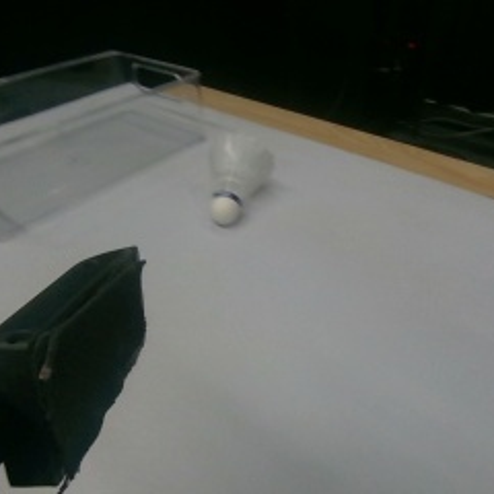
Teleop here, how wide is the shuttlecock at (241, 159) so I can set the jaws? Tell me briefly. The shuttlecock at (241, 159) is roughly 5.1 centimeters across.
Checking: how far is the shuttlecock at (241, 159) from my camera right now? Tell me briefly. From the lens, the shuttlecock at (241, 159) is about 39.6 centimeters away.
